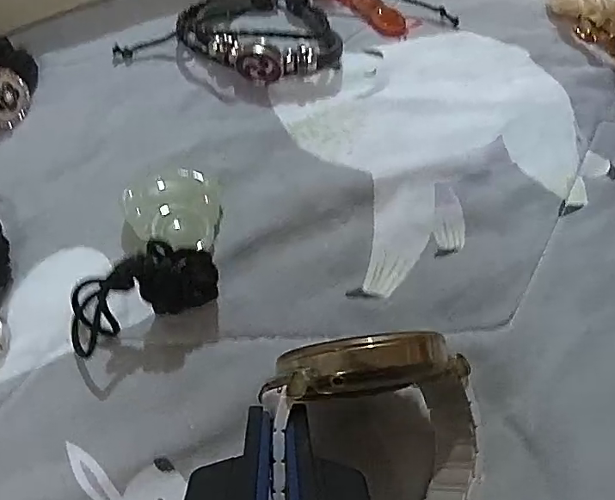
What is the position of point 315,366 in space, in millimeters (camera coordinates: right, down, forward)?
(2, 26, 117)

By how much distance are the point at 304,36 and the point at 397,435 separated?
0.15 m

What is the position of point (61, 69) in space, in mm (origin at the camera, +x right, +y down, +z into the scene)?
(-103, -79, 201)

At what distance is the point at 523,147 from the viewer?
0.21 meters

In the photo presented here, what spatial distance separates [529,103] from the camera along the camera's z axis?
229mm

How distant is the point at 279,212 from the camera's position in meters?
0.18

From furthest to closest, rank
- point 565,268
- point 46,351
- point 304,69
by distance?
point 304,69, point 565,268, point 46,351

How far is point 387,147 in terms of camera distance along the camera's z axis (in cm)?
20.0

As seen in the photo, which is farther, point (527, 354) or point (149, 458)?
point (527, 354)

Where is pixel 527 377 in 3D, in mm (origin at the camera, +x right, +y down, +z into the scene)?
(73, 40, 161)

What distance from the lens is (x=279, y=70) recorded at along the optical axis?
0.672ft

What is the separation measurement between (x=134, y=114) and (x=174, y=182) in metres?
0.04

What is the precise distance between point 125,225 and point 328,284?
6.9cm

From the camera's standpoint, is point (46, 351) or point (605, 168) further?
point (605, 168)

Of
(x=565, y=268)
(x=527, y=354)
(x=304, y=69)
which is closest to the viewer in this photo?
(x=527, y=354)

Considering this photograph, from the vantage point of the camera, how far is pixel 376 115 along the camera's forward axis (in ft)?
0.68

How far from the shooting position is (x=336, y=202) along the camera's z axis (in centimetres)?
18.3

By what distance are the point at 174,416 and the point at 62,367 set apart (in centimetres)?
3.7

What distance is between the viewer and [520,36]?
258 millimetres

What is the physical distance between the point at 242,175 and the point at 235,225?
2.1 centimetres

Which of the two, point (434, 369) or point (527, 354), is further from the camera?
point (527, 354)

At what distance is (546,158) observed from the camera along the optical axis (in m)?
0.21

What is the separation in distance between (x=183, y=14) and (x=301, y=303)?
0.14 metres
